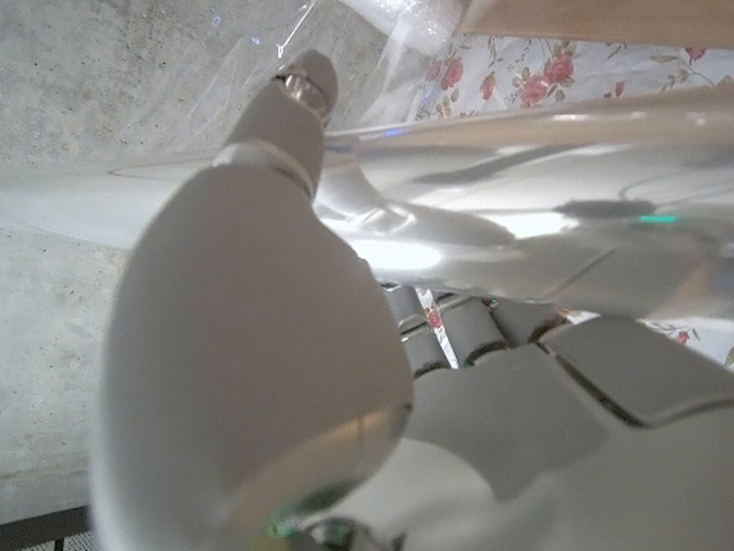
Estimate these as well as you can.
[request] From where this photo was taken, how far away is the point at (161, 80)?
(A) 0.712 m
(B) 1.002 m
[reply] A
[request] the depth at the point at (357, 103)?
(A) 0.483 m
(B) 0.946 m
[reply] B
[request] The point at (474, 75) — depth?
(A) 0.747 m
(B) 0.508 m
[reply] A
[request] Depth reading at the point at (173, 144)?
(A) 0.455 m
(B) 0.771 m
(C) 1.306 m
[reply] B
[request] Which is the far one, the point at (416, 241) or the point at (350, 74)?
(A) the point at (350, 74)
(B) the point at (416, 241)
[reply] A
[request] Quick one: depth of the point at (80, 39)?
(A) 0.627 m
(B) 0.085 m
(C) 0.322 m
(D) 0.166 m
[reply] A
